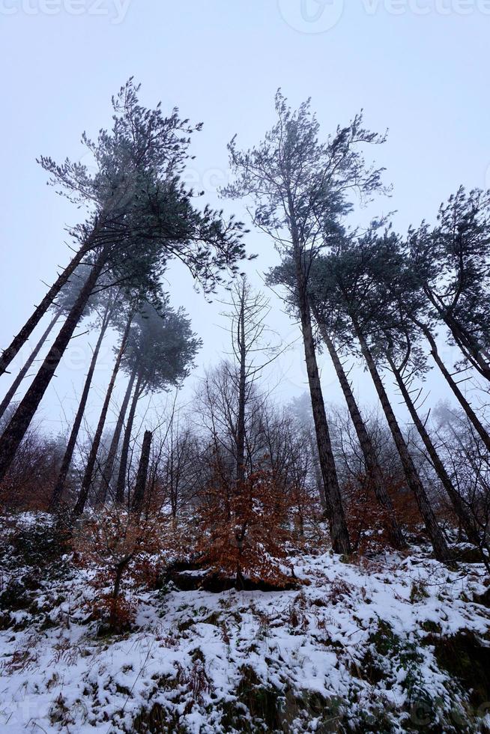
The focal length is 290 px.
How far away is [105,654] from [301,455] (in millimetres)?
11975

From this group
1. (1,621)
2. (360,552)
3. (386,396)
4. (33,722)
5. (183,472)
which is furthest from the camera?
(183,472)

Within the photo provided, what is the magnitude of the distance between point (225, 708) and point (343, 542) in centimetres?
466

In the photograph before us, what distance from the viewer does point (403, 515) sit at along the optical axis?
9.80 metres

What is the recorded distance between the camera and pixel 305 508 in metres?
10.5

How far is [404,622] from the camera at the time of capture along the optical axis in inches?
167

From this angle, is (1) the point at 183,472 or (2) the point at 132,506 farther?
(1) the point at 183,472

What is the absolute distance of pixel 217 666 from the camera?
3.81 metres

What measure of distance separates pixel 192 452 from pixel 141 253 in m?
7.74

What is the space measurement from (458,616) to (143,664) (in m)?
4.49

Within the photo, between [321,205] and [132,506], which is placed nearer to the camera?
[132,506]

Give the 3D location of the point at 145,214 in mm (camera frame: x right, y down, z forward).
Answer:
(-3019, -4637, 8930)

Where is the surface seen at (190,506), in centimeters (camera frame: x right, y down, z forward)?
(-188, 483, 1015)

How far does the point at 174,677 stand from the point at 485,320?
14245mm

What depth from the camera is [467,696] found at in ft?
11.1

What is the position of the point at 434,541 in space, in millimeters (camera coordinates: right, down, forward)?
(4616, 4268, 7164)

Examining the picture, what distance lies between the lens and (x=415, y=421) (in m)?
10.0

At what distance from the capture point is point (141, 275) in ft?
31.6

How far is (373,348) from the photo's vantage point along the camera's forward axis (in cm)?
1177

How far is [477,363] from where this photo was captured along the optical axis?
1148 cm

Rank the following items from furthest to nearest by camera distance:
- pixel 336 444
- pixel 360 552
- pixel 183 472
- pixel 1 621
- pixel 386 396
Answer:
1. pixel 336 444
2. pixel 183 472
3. pixel 386 396
4. pixel 360 552
5. pixel 1 621

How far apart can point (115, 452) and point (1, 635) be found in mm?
9189

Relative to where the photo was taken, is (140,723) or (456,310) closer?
(140,723)
